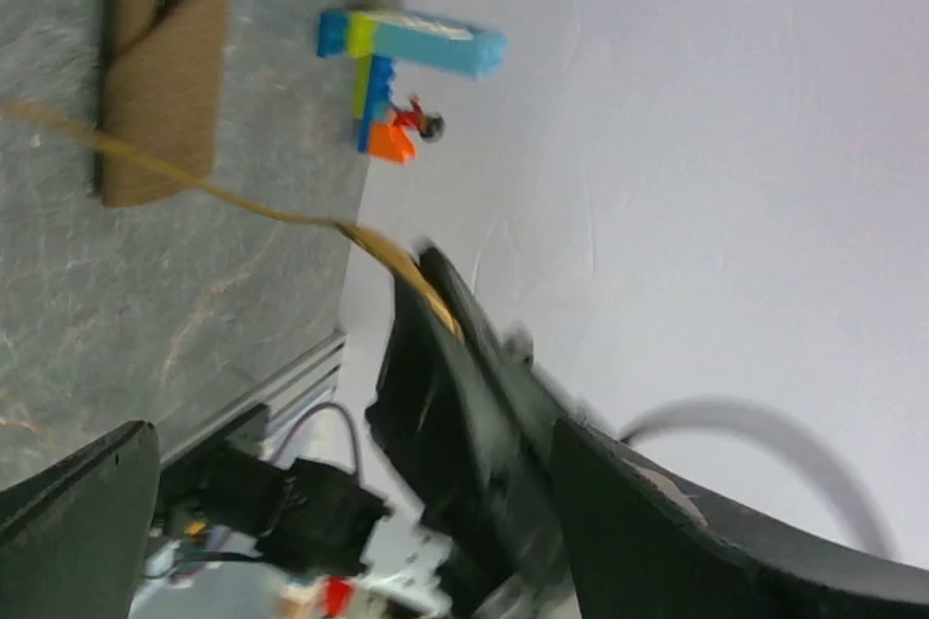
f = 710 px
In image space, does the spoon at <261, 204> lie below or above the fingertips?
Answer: above
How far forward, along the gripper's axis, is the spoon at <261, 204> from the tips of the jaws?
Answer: ~0.348 m
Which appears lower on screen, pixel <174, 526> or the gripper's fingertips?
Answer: pixel <174, 526>
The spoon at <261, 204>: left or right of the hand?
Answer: left
